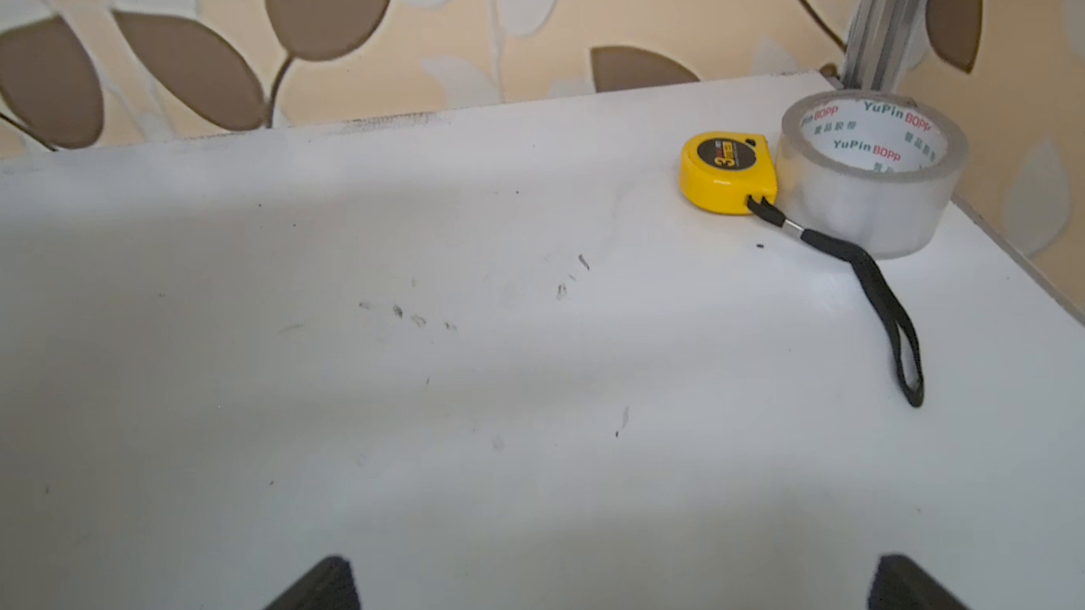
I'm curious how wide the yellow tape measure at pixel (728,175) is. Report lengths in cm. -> The yellow tape measure at pixel (728,175): about 5.5 cm.
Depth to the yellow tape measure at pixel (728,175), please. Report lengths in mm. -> I'd say 294 mm.
